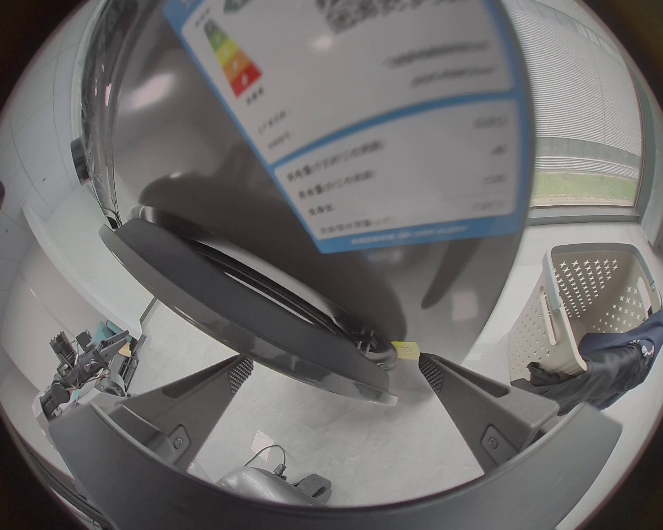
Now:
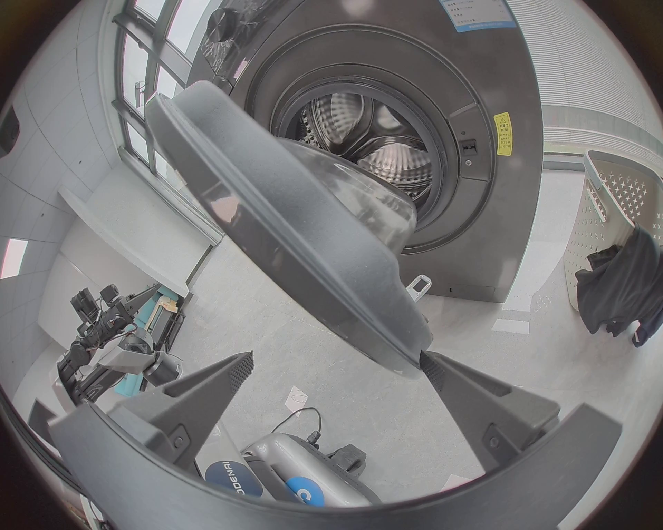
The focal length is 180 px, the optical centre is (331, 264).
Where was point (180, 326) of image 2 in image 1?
[134, 371]
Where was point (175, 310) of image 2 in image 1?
[128, 353]
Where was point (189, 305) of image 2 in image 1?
[142, 348]
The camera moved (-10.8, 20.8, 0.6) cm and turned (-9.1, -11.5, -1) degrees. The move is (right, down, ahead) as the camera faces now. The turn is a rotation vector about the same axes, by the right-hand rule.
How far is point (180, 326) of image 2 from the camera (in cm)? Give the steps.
In image 1: (134, 371)
Lens distortion: too large to triangulate
Depth by eye ≈ 204.3 cm
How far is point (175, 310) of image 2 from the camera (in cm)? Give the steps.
In image 1: (128, 353)
Lens distortion: too large to triangulate
Depth by eye ≈ 211.6 cm
